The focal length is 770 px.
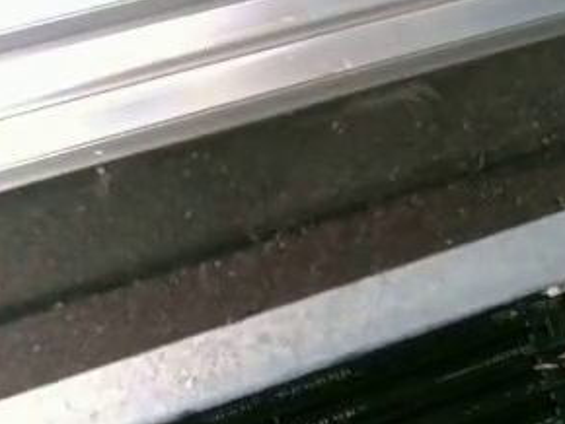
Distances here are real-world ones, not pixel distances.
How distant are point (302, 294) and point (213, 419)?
149 millimetres

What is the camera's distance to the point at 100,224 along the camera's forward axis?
0.06 meters

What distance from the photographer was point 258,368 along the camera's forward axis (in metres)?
0.05

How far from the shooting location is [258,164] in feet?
0.18

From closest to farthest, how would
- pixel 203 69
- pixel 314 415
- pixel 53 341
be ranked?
pixel 53 341 < pixel 314 415 < pixel 203 69

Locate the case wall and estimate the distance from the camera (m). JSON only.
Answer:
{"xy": [334, 310], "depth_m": 0.055}

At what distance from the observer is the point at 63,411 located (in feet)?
0.17

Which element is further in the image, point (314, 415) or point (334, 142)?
point (314, 415)

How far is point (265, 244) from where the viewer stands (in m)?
0.06

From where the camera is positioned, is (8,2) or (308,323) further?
(8,2)

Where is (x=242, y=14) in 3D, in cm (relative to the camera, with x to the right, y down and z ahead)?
(-1.2, -6.0, 23.8)

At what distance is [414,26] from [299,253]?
19.8cm

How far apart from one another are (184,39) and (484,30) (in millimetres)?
93

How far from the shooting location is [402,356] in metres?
0.20

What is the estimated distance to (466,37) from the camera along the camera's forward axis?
24.0cm

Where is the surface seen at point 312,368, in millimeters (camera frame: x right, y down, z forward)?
(2, 11, 55)

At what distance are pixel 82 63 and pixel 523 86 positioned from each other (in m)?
0.20

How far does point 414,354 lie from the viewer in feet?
0.65
